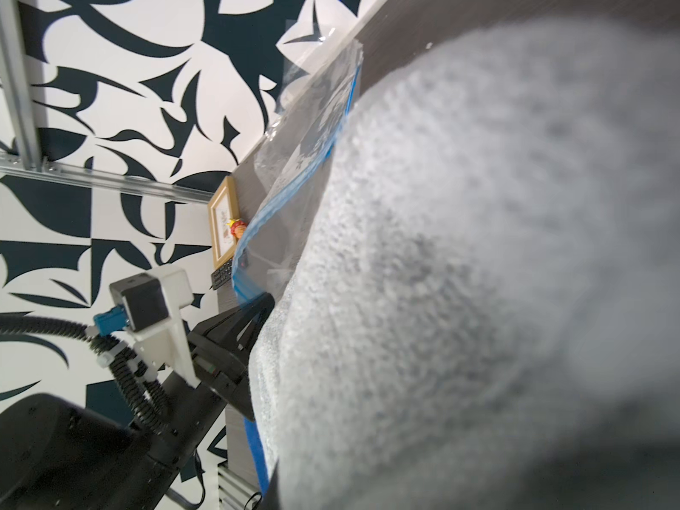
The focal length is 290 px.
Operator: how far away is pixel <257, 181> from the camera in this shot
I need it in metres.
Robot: Around 0.671 m
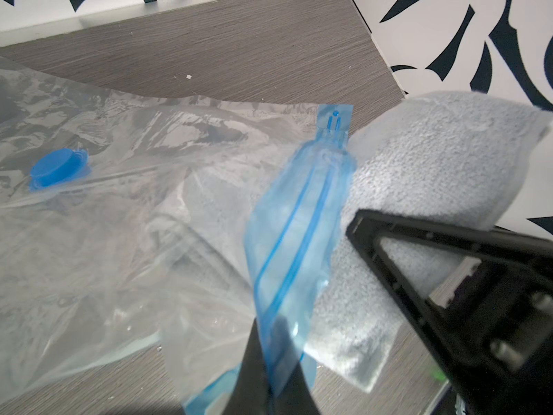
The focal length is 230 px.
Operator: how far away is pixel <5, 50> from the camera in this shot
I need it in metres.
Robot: Around 0.271 m
